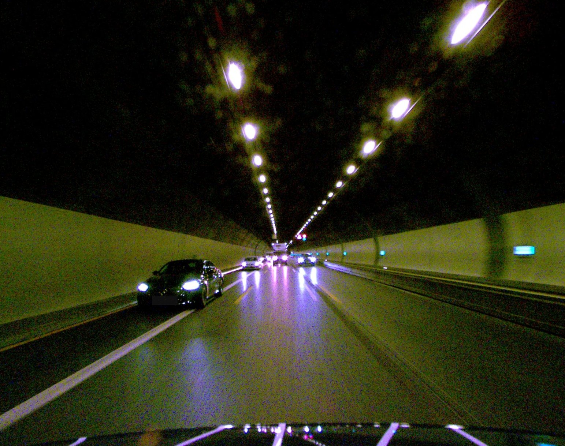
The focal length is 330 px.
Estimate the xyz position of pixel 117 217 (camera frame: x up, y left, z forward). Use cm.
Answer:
(20, 645, 1314)

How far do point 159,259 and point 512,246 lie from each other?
1715cm

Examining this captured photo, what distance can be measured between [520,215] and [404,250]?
46.1 ft

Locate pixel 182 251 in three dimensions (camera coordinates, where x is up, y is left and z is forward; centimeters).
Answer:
(-192, 668, 2217)

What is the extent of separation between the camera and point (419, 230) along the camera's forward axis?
2410cm

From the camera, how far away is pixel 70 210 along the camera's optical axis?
1039 centimetres

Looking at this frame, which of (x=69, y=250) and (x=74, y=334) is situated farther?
(x=69, y=250)

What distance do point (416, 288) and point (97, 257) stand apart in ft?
37.7

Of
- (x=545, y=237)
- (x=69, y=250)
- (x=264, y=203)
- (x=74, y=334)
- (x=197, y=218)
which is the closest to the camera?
(x=74, y=334)

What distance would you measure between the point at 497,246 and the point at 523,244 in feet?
5.76

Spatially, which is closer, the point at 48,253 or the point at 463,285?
the point at 48,253

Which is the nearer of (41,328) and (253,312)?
(41,328)

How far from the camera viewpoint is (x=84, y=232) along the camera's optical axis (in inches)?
445

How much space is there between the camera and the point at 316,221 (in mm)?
59203

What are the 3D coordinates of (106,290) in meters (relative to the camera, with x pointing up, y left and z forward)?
(-2.50, 6.50, 12.14)

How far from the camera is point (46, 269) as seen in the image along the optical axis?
9.41m

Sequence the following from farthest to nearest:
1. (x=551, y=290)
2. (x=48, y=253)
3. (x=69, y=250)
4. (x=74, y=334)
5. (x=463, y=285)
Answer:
(x=463, y=285), (x=551, y=290), (x=69, y=250), (x=48, y=253), (x=74, y=334)

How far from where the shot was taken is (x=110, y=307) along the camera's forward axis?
35.2 ft

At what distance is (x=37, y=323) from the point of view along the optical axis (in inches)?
321

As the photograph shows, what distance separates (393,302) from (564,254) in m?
6.85

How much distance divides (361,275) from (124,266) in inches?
510

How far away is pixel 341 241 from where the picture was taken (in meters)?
56.1

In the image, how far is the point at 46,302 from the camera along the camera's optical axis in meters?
9.06
